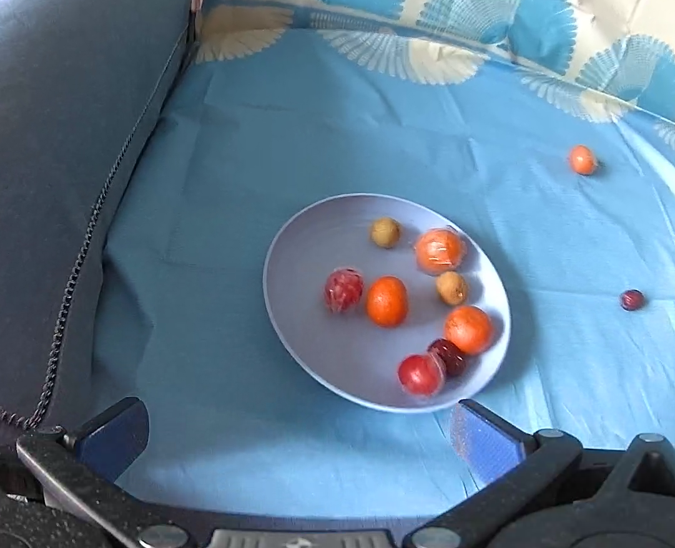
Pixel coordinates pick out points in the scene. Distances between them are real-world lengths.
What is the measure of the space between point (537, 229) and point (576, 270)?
0.061m

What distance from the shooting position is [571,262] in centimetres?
44.7

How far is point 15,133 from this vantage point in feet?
0.746

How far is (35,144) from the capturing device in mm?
243

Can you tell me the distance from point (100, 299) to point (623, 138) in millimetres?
751

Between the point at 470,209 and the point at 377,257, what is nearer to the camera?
the point at 377,257

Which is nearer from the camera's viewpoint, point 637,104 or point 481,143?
point 481,143

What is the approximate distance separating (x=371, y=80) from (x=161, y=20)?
271 millimetres

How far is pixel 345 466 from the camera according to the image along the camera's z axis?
0.287 meters

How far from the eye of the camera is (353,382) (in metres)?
0.312

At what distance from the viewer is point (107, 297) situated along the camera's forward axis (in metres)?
0.320

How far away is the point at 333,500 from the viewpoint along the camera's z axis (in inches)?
10.74

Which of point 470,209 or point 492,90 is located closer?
point 470,209

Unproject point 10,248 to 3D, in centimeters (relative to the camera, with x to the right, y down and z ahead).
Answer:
(-18.2, -1.6, 21.4)

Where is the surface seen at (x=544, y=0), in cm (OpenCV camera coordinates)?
(32.5, -42.0, 57.3)

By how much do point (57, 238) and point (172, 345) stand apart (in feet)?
0.358

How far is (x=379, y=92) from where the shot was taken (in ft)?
1.804

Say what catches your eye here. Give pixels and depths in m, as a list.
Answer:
- pale blue plate (316, 247): 0.374 m
- red date (632, 300): 0.414 m
